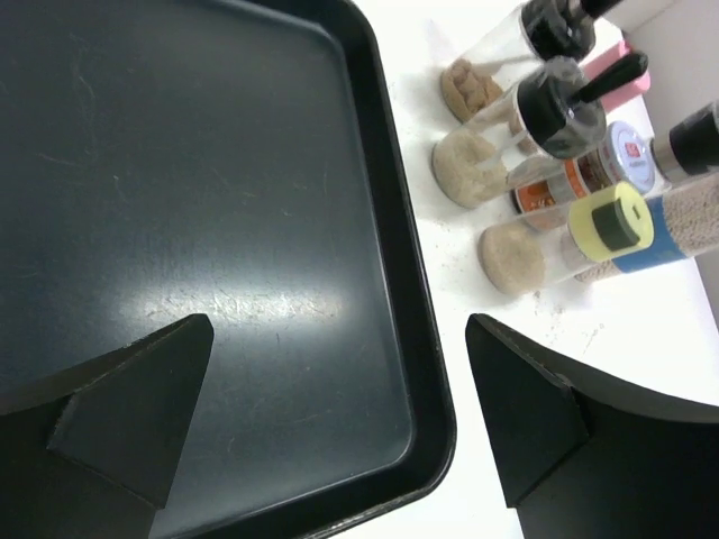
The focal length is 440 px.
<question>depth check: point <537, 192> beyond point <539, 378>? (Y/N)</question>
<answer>Y</answer>
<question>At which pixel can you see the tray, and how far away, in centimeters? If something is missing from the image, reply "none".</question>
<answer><202, 202>, 24 centimeters</answer>
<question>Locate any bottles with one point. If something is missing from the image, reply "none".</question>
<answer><528, 168></answer>
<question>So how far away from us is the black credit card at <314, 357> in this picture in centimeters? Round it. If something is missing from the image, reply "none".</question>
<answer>none</answer>
